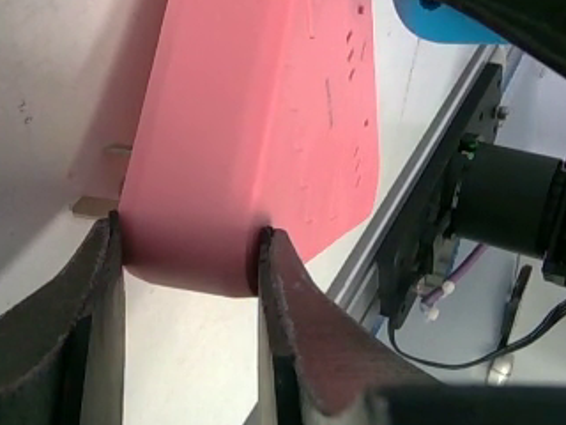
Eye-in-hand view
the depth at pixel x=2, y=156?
0.141 m
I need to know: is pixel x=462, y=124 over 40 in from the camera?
no
